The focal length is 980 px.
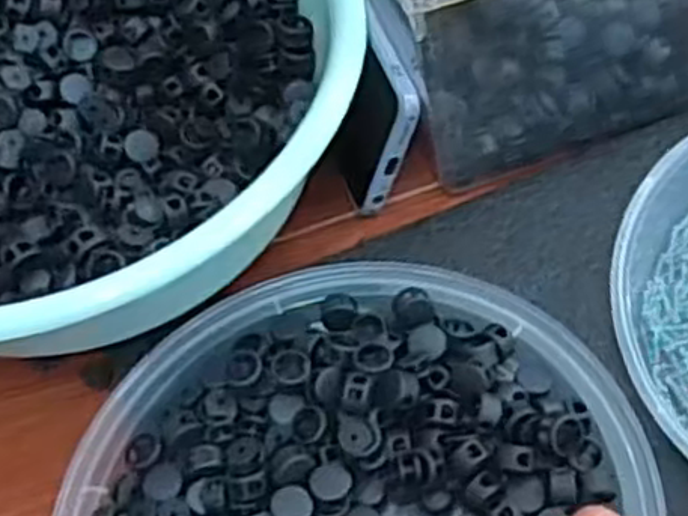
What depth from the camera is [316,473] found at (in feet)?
1.28

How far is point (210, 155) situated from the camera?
0.49 m

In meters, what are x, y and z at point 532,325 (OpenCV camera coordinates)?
(0.084, 0.030, 0.425)

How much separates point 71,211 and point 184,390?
3.87 inches

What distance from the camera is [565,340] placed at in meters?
0.42

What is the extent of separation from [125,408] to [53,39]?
0.20m

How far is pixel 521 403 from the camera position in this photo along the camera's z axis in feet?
1.29

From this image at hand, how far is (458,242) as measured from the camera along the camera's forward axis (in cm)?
47.0

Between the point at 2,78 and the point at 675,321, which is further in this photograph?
the point at 2,78

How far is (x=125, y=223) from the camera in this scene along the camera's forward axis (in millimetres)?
415

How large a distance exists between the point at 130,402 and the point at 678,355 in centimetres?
23.8

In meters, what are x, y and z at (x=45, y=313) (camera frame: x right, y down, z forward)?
(-0.116, 0.022, 0.401)

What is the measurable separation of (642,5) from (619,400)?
20.7 cm

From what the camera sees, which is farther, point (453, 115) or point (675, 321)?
point (453, 115)

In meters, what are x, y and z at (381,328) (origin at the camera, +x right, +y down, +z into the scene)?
(0.017, 0.032, 0.434)

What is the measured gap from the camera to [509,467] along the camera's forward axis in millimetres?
378

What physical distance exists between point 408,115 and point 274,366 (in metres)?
0.13

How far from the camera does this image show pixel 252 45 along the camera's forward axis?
20.04 inches

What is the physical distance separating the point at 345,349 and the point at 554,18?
0.666 ft

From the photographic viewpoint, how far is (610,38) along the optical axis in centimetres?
47.1
